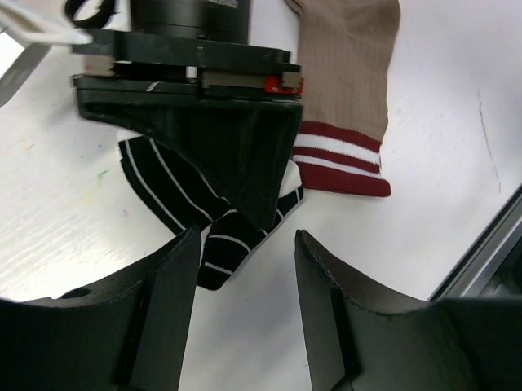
### From the camera's view, which side of the gripper is the tan sock at (347, 40) not on, right or left?
1) right
2) left
2) left

### If the hand sits mid-frame, which side of it, right or left, has less room to spare because of the tan sock at (347, 40)?
1) right
2) left
1) right

